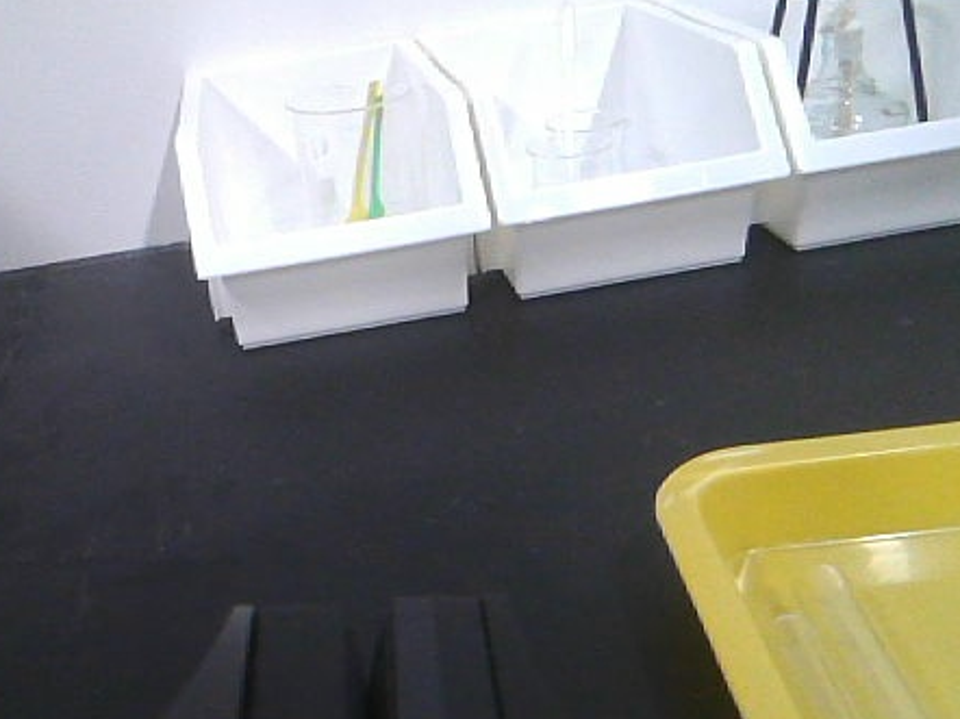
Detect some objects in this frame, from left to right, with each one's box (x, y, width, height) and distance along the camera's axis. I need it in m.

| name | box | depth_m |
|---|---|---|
| white plastic bin | [176, 43, 315, 305] | 0.564 |
| clear glass beaker | [285, 80, 123, 146] | 0.734 |
| white plastic bin | [421, 2, 367, 296] | 0.633 |

